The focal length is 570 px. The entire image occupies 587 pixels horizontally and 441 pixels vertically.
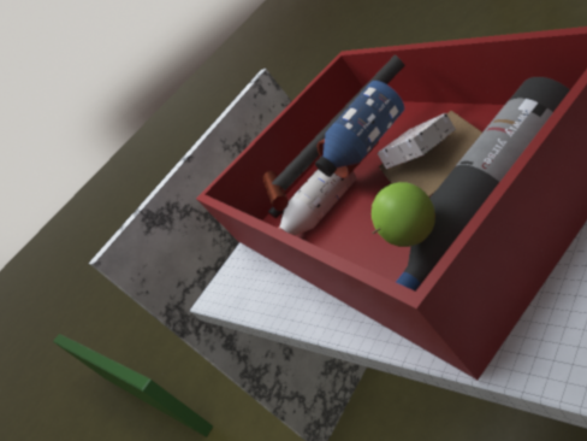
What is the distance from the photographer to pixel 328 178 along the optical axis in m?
0.922

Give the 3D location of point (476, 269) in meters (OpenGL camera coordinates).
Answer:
(0.172, -0.046, -0.531)

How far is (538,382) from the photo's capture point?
517 mm

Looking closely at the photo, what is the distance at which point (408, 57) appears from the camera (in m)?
0.922

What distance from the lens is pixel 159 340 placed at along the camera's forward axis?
2.354m

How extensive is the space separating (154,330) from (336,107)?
161.8 cm

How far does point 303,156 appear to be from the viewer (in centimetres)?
94.1

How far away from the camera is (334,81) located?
108.9 cm

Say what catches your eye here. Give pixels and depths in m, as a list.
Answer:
- bottle [360, 127]: 0.799 m
- hammer [312, 151]: 0.937 m
- box [416, 141]: 0.744 m

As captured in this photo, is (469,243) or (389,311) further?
(389,311)

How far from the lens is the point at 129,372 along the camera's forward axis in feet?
5.752

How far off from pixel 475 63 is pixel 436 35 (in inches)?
82.02

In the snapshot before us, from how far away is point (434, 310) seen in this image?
0.515 meters

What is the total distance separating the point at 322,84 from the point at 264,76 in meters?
0.294

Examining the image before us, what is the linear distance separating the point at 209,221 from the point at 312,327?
0.538 metres

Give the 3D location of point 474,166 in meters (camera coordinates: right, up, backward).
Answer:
(0.207, 0.061, -0.637)
